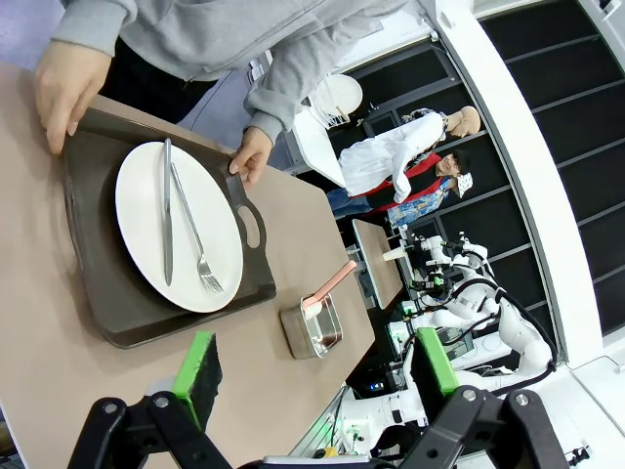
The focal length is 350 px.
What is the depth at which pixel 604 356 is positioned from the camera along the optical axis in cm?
318.6

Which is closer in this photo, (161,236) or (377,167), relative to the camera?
(161,236)

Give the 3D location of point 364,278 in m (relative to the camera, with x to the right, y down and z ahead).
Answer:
(0.327, 0.239, 2.151)

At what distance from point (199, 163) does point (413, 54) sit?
473.8 cm

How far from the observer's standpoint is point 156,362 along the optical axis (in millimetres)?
369

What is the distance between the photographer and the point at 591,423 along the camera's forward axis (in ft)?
7.419

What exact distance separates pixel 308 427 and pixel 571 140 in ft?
14.906

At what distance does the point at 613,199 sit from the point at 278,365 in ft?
15.344

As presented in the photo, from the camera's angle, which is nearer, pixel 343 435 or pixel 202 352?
pixel 202 352

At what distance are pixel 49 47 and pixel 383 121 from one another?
4.610m

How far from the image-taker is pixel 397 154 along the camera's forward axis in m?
1.824

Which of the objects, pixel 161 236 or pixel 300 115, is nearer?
pixel 161 236

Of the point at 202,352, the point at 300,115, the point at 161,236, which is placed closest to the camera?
the point at 202,352

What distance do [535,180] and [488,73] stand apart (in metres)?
1.455

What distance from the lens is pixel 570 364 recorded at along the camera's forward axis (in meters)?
3.429

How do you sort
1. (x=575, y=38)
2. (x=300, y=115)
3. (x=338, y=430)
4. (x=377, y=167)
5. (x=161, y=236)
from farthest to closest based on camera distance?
1. (x=575, y=38)
2. (x=377, y=167)
3. (x=300, y=115)
4. (x=338, y=430)
5. (x=161, y=236)

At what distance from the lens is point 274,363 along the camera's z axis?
597 millimetres

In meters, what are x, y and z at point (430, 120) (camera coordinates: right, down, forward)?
(0.639, -0.641, 1.767)

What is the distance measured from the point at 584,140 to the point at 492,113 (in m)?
1.274

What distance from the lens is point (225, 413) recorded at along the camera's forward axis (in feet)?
1.428

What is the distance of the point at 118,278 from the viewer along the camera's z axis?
0.362 meters

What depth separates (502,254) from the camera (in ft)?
13.030

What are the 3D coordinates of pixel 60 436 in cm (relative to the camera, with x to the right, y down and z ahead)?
(-22.3, 17.4, 22.3)
